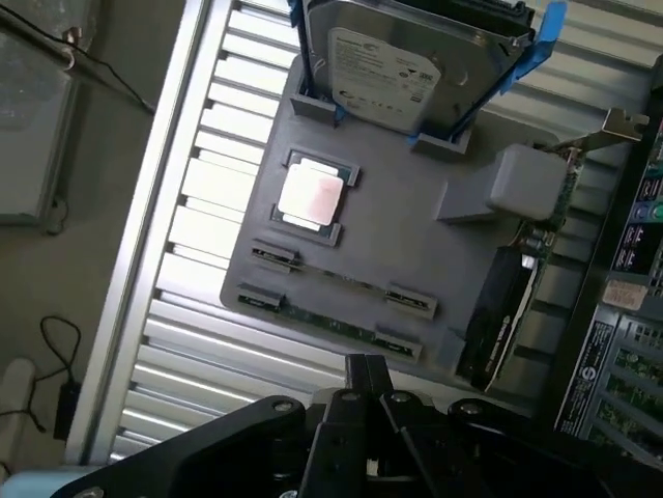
Should the photographer's focus distance for the hard drive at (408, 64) be set nearer or farther compared with that for the processor chip at (312, 191)?
nearer
Suppose a leash fixed at the camera lets a toy go as far as the processor chip at (312, 191) at most. Could the toy get to the hard drive?
yes
